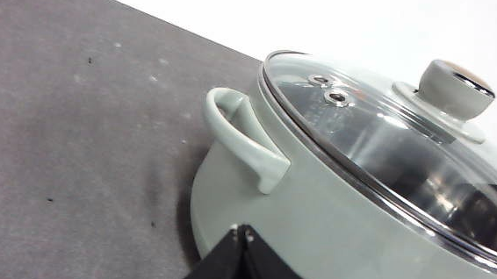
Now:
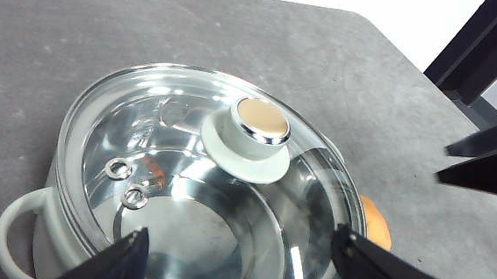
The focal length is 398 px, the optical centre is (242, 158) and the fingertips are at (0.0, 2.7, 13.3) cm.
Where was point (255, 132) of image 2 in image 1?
[465, 77]
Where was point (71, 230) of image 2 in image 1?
[276, 117]
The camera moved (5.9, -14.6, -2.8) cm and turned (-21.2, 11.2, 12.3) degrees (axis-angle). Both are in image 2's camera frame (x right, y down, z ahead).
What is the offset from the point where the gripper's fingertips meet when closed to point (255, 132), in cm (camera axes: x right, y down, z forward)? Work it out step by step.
Match in image 1: (465, 77)
Lens distortion: small
Corrected for the turn = (465, 77) rotated by (21.2, -11.2, -12.3) degrees = (361, -126)
Disparity in y = -126 - 132 = -258 px
Pixels from centre = -126 - 158 = -284 px
Depth = (focal length * move down - pixels from centre * move ahead) / disparity = (398 * (-14.6) - (-284) * (-2.8)) / (-258) = (-5810.8 - 795.2) / (-258) = -6606 / (-258) = 25.6 cm
Right of the camera = (x - centre x) * depth / focal length = (255 - 242) * 25.6 / 398 = 0.8 cm
Down from the camera = (y - centre y) * depth / focal length = (132 - 158) * 25.6 / 398 = -1.7 cm
From the fingertips = (right, down, depth) - fingertips = (0.8, -1.7, 25.6) - (0.0, 2.7, 13.3) = (0.8, -4.4, 12.3) cm
Between the fingers? no
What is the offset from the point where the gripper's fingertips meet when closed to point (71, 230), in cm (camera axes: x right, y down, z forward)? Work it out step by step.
Match in image 1: (276, 117)
Lens distortion: small
Corrected for the turn = (276, 117) rotated by (21.2, -11.2, -12.3) degrees = (169, -44)
Disparity in y = -44 - 230 = -274 px
Pixels from centre = -44 - 158 = -202 px
Depth = (focal length * move down - pixels from centre * move ahead) / disparity = (398 * (-14.6) - (-202) * (-2.8)) / (-274) = (-5810.8 - 565.6) / (-274) = -6376.4 / (-274) = 23.3 cm
Right of the camera = (x - centre x) * depth / focal length = (71 - 242) * 23.3 / 398 = -10.0 cm
Down from the camera = (y - centre y) * depth / focal length = (230 - 158) * 23.3 / 398 = 4.2 cm
From the fingertips = (right, down, depth) - fingertips = (-10.0, 4.2, 23.3) - (0.0, 2.7, 13.3) = (-10.0, 1.5, 10.0) cm
Between the fingers? no
